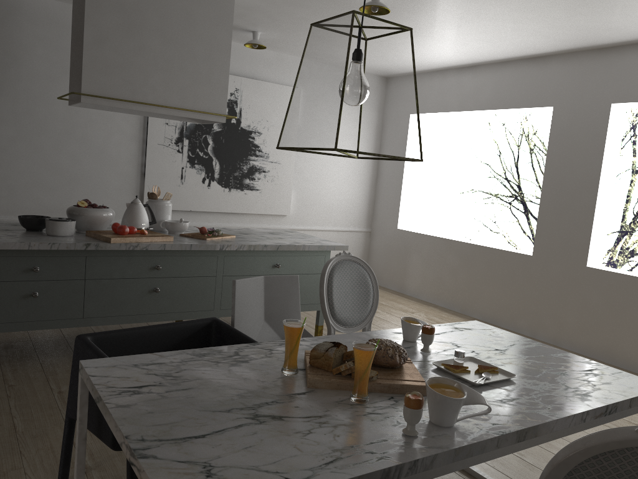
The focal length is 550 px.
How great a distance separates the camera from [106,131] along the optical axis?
4.77 m

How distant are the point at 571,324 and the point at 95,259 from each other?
360 cm

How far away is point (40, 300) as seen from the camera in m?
2.96

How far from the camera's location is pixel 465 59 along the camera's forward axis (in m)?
5.08

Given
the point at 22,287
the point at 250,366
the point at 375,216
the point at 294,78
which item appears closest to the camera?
the point at 250,366

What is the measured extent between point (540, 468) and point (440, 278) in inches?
127

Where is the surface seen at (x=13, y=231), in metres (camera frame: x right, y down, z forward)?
(-1.73, -0.05, 3.12)

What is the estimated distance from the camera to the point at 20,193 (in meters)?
4.48

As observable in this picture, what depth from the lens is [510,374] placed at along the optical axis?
188 cm

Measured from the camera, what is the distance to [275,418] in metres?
1.40

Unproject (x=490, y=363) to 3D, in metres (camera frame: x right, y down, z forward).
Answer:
(0.62, 0.45, 2.01)

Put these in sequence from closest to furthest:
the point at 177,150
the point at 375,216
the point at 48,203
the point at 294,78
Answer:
the point at 48,203, the point at 177,150, the point at 294,78, the point at 375,216

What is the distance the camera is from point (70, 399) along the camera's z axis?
6.24ft

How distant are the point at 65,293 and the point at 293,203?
3.17 metres

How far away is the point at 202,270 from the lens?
11.3 ft

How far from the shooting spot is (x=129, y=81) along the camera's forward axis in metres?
3.30

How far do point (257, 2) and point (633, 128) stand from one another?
10.3 feet

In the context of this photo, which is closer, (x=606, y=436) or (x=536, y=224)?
(x=606, y=436)

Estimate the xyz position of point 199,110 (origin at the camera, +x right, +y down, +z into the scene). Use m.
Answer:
(-0.77, -0.83, 3.56)

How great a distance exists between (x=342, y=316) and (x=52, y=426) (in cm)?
139

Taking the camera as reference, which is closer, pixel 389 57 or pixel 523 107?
pixel 523 107

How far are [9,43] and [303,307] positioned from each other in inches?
120

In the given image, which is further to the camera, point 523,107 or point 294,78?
point 294,78
